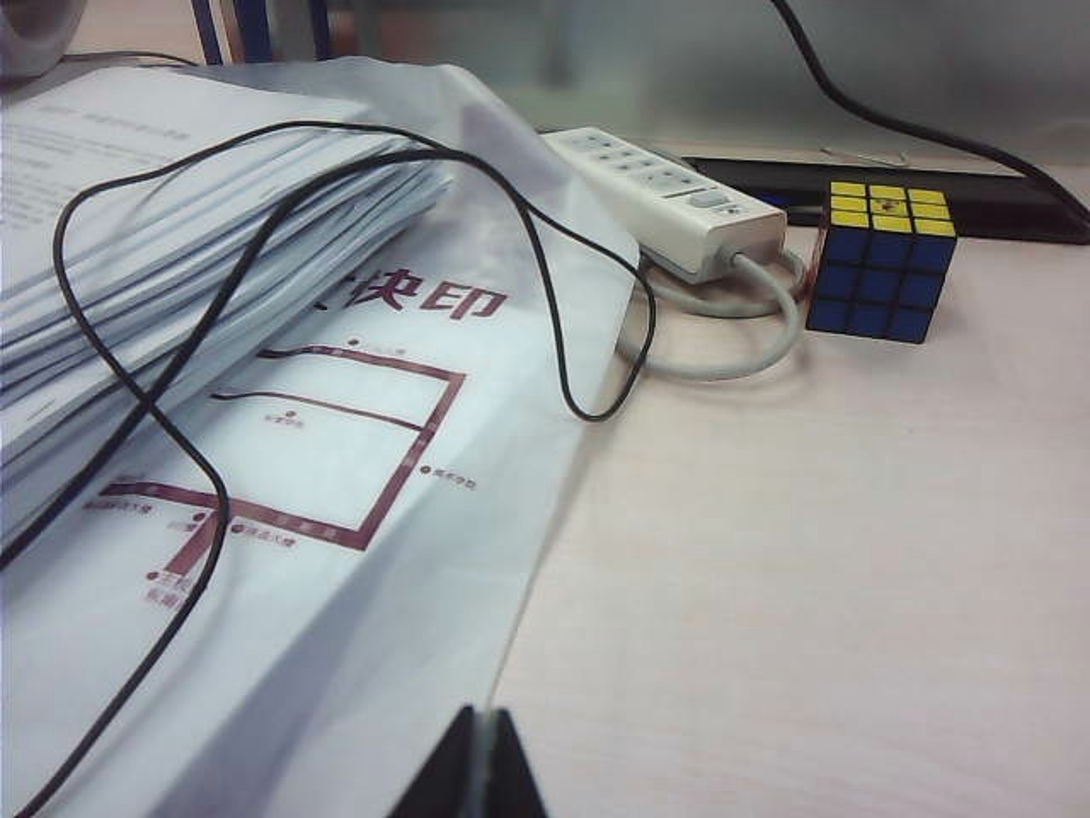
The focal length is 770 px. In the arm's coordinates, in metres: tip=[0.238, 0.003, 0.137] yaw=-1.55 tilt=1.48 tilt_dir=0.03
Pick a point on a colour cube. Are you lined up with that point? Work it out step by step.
Colour cube: pixel (888, 239)
Going straight down, the gripper lands: below the image
Offset right in the image ≈ 0.157 m
Offset up in the image ≈ 0.290 m
Image right, in the arm's axes = (cos(yaw), sin(yaw)) = (cos(-1.55), sin(-1.55)) = (0.021, -1.000)
Image up, in the arm's axes = (-sin(yaw), cos(yaw)) = (1.000, 0.021)
Move = offset right · image right + offset up · image up = 0.157 · (0.021, -1.000) + 0.290 · (1.000, 0.021) = (0.293, -0.151) m
Goal = tip + move = (0.238, 0.003) + (0.293, -0.151) = (0.531, -0.148) m
Distance to move = √(0.293² + (-0.151)²) = 0.330 m
Lined up (within 0.02 m)? 0.330 ≥ 0.02, so no
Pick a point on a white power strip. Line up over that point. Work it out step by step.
White power strip: pixel (690, 222)
Going straight down, the gripper lands: below the image
Offset right in the image ≈ 0.071 m
Offset up in the image ≈ 0.334 m
Image right, in the arm's axes = (cos(yaw), sin(yaw)) = (cos(-1.55), sin(-1.55)) = (0.021, -1.000)
Image up, in the arm's axes = (-sin(yaw), cos(yaw)) = (1.000, 0.021)
Move = offset right · image right + offset up · image up = 0.071 · (0.021, -1.000) + 0.334 · (1.000, 0.021) = (0.335, -0.064) m
Goal = tip + move = (0.238, 0.003) + (0.335, -0.064) = (0.573, -0.061) m
Distance to move = √(0.335² + (-0.064)²) = 0.341 m
Already lined up (within 0.02 m)? 0.341 ≥ 0.02, so no
